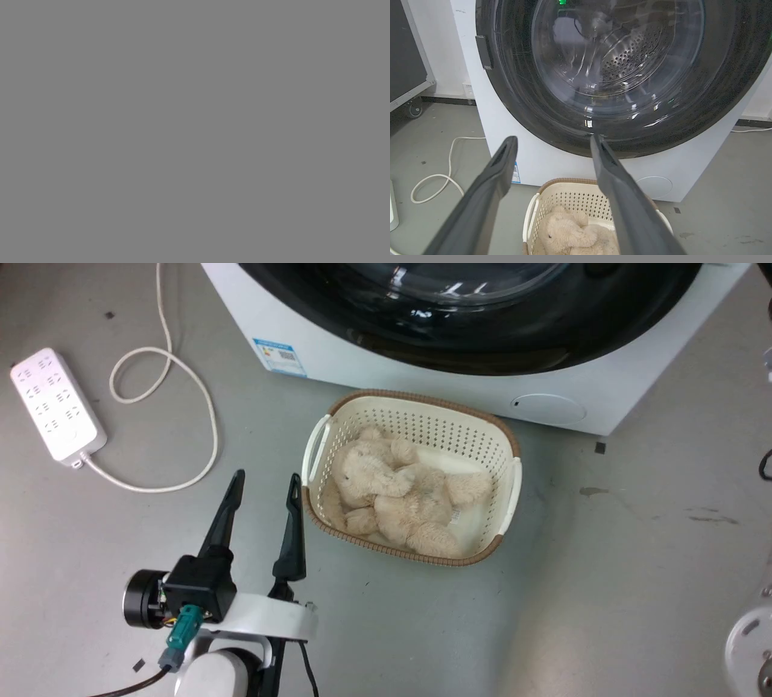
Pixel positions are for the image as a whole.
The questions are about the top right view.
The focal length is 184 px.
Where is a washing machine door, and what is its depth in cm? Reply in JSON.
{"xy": [515, 93], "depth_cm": 38.8}
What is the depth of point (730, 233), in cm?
52.3
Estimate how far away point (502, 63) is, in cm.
36.0
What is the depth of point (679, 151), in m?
0.452
